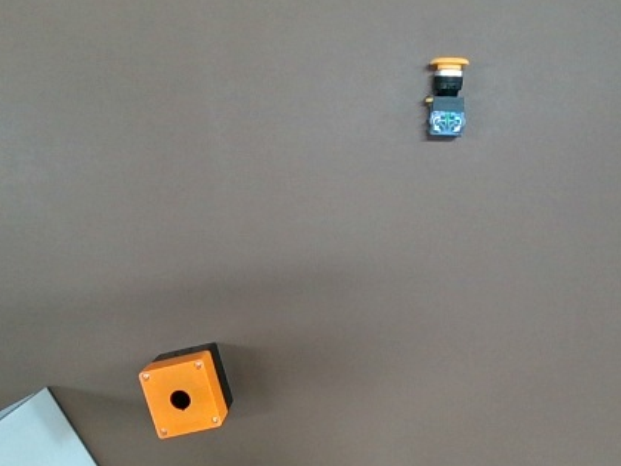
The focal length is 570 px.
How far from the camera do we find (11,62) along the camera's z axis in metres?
0.646

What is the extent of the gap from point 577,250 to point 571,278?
0.032m

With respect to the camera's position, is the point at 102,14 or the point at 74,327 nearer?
the point at 102,14

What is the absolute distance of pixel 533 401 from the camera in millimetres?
639

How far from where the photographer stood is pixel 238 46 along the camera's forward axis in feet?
2.046

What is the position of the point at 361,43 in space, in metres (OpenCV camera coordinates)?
(0.054, -0.196, 0.611)

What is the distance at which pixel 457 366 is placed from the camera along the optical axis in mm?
642

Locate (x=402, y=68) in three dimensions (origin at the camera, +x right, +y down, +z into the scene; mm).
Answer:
(98, -171, 610)

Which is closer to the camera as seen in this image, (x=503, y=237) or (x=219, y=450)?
(x=503, y=237)

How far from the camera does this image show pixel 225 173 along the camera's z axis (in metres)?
0.640

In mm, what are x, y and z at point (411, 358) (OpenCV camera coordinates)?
(117, 145, 645)

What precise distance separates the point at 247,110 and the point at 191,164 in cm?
8.6

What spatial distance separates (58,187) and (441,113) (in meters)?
0.424

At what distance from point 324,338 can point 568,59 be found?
1.305 ft

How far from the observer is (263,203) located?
640 millimetres

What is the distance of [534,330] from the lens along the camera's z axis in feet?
2.066

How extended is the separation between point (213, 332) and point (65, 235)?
0.648 feet

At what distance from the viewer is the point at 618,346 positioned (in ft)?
2.044

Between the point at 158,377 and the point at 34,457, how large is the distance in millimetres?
153

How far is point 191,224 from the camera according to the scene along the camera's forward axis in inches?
25.58

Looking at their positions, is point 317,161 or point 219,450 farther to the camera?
point 219,450
